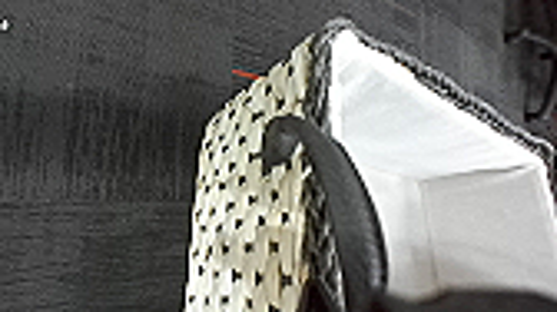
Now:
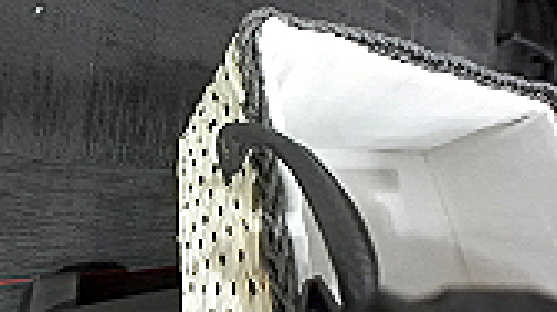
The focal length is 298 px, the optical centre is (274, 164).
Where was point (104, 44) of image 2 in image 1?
[86, 61]
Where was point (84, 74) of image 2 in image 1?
[64, 97]
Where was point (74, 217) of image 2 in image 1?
[56, 267]
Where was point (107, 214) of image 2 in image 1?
[96, 259]
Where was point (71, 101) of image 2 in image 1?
[48, 129]
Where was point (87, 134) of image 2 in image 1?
[70, 167]
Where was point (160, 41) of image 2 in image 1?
[151, 54]
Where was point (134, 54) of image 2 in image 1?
[121, 71]
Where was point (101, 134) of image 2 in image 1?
[86, 166]
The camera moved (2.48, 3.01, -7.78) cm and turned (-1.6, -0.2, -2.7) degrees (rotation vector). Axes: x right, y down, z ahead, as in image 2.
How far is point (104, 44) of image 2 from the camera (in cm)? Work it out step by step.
Match in image 1: (86, 61)
Lens distortion: small
With the camera's turn undone = (86, 61) rotated by (1.6, 0.2, 2.7) degrees = (91, 43)
Disparity in x = 91 − 104 = -13 px
Pixels from centre = 91 − 274 = -183 px
Depth = (focal length × move right − pixels from centre × move ahead) ÷ disparity = (298 × 2.48 − (-183) × (-7.78)) ÷ (-13) = (739.04 − 1423.74) ÷ (-13) = -684.7 ÷ (-13) = 52.7 cm
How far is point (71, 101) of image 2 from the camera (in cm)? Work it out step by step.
Match in image 1: (48, 129)
Lens distortion: small
With the camera's turn undone = (48, 129) rotated by (1.6, 0.2, 2.7) degrees = (51, 110)
Disparity in x = 51 − 71 = -20 px
Pixels from centre = 51 − 274 = -223 px
Depth = (focal length × move right − pixels from centre × move ahead) ÷ disparity = (298 × 2.48 − (-223) × (-7.78)) ÷ (-20) = (739.04 − 1734.94) ÷ (-20) = -995.9 ÷ (-20) = 49.8 cm
